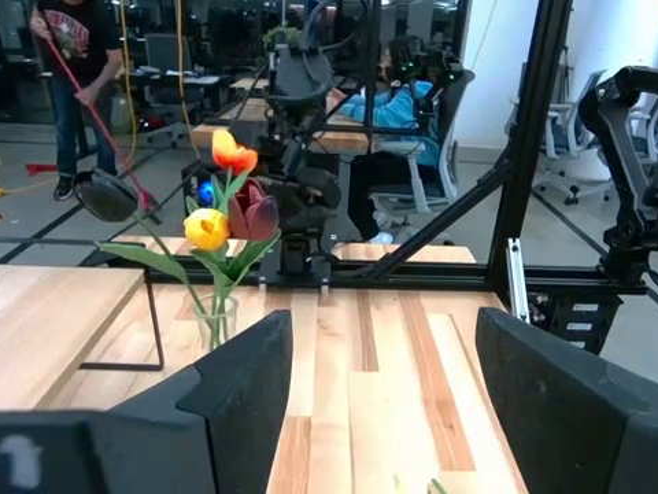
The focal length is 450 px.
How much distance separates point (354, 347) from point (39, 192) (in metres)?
3.673

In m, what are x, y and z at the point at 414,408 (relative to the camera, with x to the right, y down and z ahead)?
(0.106, 0.198, 0.538)

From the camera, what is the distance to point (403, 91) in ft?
7.113

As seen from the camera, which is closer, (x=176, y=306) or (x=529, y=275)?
(x=176, y=306)

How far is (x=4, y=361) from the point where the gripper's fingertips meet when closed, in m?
0.403

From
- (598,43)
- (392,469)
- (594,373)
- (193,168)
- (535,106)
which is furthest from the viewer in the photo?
(598,43)

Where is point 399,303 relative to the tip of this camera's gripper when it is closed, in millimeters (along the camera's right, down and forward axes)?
(106, 77, 644)

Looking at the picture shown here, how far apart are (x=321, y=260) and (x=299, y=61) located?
37.3 cm

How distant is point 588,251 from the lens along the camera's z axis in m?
2.953

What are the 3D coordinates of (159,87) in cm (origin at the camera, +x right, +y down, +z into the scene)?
(-153.0, -144.8, 408.8)

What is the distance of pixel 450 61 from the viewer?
1873 mm

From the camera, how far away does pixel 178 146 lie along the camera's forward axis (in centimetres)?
454.3

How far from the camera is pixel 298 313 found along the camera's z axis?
2.344 ft

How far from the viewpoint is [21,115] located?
15.736 ft

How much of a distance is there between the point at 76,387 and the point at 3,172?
13.928 ft

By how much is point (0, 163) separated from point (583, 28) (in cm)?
525.8

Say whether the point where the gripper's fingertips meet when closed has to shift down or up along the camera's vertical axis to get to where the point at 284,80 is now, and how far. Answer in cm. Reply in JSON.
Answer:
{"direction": "up", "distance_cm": 21.0}

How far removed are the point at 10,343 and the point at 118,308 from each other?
0.096 metres

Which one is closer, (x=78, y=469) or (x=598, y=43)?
(x=78, y=469)

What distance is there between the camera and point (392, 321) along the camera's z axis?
0.701 m

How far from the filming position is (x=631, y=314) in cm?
234.9

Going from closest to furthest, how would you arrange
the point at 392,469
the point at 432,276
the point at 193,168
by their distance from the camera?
1. the point at 392,469
2. the point at 432,276
3. the point at 193,168

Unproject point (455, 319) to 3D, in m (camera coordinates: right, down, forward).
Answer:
(0.207, 0.117, 0.714)

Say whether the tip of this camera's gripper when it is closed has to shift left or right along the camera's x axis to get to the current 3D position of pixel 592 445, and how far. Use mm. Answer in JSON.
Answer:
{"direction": "right", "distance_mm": 24}

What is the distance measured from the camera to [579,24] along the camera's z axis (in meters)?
3.695

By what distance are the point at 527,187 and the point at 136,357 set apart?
64.1 cm

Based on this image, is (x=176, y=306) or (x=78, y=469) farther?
(x=176, y=306)
